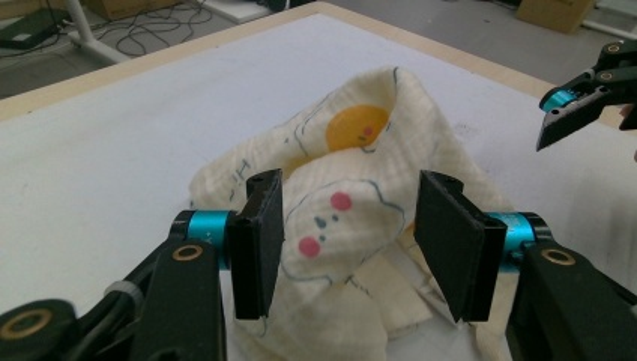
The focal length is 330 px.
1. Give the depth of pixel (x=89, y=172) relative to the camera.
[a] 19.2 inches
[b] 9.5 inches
b
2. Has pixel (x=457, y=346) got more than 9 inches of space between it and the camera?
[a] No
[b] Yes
a
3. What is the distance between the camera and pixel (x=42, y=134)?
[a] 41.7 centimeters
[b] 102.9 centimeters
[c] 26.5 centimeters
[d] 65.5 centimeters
c
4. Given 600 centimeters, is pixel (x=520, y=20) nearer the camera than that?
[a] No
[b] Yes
b
